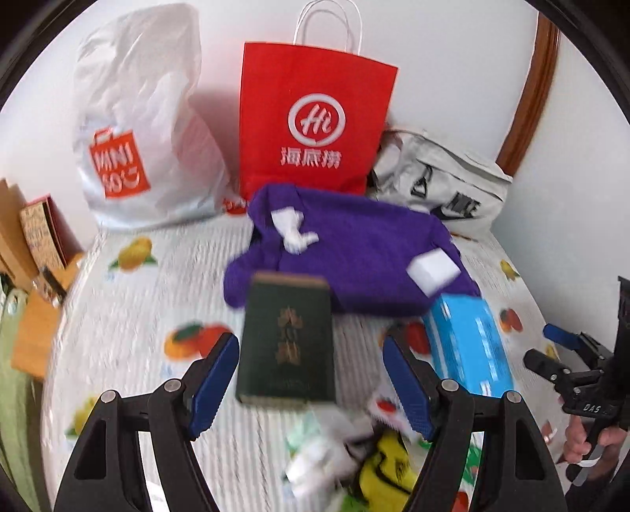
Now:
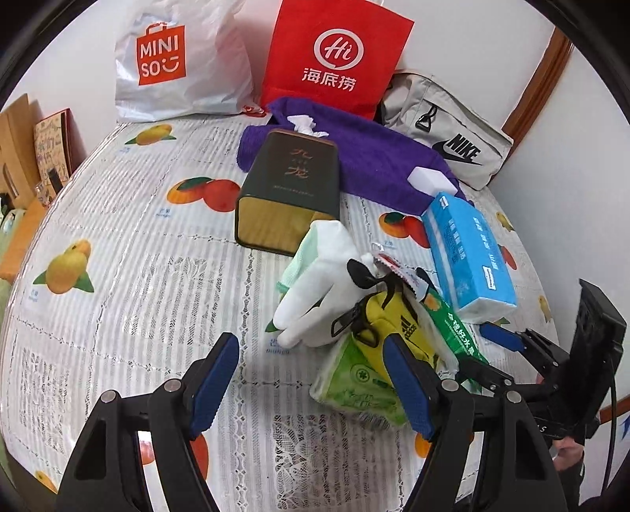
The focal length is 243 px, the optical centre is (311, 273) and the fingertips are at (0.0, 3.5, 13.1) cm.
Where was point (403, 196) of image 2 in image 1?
[403, 297]
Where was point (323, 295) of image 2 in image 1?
[326, 462]
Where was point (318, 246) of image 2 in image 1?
[317, 424]
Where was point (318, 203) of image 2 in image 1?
[311, 391]
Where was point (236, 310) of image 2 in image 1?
[254, 467]
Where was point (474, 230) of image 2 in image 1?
[476, 338]
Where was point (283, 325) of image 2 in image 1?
[296, 480]
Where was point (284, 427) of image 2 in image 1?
out of view
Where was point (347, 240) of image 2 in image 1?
[342, 421]
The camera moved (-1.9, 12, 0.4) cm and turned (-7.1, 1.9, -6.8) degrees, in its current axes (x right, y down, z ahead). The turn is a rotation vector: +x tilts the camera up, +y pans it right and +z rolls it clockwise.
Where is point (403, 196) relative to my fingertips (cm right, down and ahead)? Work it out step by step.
In image 1: (403, 297)
Lens distortion: too large to triangulate
Estimated depth ≈ 28.7 cm
Right of the camera ≈ 12.0 cm
Down from the camera ≈ -10.0 cm
From the fingertips = (right, down, depth) − fingertips = (12.0, -10.0, 28.7) − (0.0, 3.5, 13.1) = (12.0, -13.5, 15.6) cm
Between the fingers? no
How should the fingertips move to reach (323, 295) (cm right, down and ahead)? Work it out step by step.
In image 1: (326, 462)
Lens distortion: too large to triangulate
Estimated depth ≈ 16.8 cm
Right of the camera = (x − centre x) × depth ÷ focal length = (323 − 311) × 16.8 ÷ 243 = 0.8 cm
Down from the camera = (y − centre y) × depth ÷ focal length = (295 − 273) × 16.8 ÷ 243 = 1.5 cm
From the fingertips = (right, down, depth) − fingertips = (0.8, 1.5, 16.8) − (0.0, 3.5, 13.1) = (0.8, -2.0, 3.7) cm
Between the fingers? no
